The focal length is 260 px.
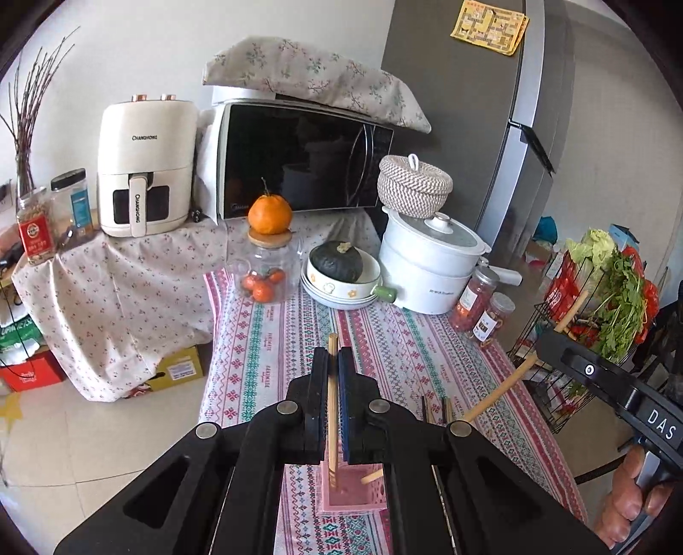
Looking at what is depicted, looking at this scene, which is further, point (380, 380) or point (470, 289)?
point (470, 289)

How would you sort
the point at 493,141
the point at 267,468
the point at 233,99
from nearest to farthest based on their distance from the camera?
the point at 267,468
the point at 233,99
the point at 493,141

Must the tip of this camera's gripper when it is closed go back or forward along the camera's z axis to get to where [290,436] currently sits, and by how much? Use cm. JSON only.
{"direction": "back", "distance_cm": 6.2}

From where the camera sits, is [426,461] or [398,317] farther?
[398,317]

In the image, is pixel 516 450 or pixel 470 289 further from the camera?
pixel 470 289

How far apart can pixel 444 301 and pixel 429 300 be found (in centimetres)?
3.7

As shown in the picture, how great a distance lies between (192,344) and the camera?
1.936 ft

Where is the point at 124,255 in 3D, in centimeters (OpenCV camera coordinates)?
(-44.2, -7.0, 42.2)

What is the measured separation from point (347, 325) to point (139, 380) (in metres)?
0.50

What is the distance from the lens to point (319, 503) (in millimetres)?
229

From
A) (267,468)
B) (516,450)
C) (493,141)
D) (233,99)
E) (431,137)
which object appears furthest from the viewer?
(431,137)

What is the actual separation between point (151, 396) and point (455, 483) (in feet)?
2.54

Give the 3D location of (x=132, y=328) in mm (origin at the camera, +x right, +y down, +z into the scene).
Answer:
(-490, 99, 493)

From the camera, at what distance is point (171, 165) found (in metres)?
0.41

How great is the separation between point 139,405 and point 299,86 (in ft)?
2.81

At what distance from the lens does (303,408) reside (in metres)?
0.08

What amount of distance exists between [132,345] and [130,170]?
1.269 feet

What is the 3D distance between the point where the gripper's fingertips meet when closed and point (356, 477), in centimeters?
23.5

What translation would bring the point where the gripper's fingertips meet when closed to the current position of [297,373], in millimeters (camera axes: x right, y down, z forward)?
(-55, 96, 253)

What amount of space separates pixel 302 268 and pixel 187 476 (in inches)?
19.86

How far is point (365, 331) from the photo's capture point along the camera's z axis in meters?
0.49

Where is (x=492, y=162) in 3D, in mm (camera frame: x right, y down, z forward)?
(451, -358, 580)

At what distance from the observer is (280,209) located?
17.29 inches

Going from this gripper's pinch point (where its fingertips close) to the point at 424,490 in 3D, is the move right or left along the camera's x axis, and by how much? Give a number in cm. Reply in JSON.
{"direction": "right", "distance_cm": 2.1}

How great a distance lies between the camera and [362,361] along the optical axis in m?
0.43

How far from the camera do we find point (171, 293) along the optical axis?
21.64 inches

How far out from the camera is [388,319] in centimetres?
53.4
